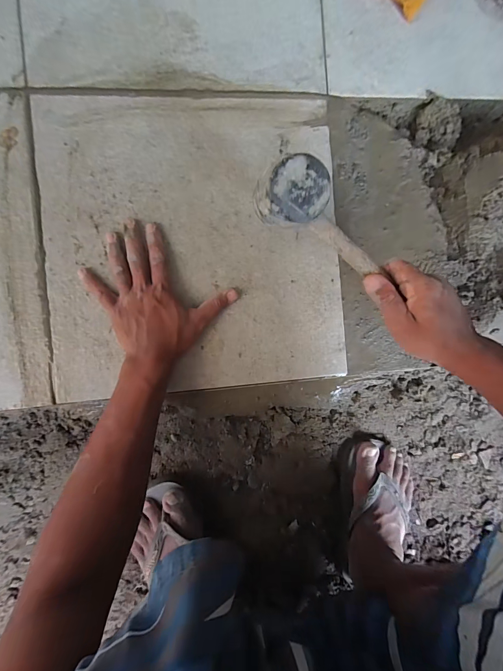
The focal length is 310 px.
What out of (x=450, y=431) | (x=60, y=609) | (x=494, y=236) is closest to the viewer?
(x=60, y=609)

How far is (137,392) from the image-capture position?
34.6cm

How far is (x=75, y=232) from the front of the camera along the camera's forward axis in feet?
1.332

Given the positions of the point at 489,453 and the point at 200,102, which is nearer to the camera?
the point at 200,102

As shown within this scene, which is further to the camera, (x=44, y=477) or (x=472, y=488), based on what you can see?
(x=472, y=488)

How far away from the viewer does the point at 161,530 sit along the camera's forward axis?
44.1 cm

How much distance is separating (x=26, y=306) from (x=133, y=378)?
0.184 m

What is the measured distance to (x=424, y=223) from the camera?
18.57 inches

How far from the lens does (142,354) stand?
36.6cm

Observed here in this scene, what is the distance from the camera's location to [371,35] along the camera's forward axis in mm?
458

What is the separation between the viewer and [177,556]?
22.1cm

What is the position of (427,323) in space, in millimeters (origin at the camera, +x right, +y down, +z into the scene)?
(178, -12, 315)

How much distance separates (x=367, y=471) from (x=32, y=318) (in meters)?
0.527

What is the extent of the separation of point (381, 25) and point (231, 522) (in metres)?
0.787

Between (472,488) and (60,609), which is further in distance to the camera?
(472,488)

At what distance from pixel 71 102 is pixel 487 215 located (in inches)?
23.37

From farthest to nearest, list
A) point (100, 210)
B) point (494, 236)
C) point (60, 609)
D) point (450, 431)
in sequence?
point (450, 431), point (494, 236), point (100, 210), point (60, 609)

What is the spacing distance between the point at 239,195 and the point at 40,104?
0.912ft

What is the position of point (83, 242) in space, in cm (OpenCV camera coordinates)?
(-22.0, -12.1, 40.8)

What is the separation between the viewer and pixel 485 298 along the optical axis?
0.465 m

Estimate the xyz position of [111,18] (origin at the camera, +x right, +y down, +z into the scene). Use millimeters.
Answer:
(-185, -421, 413)

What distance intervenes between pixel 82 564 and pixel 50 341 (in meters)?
0.258

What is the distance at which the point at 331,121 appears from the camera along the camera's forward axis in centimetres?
45.2
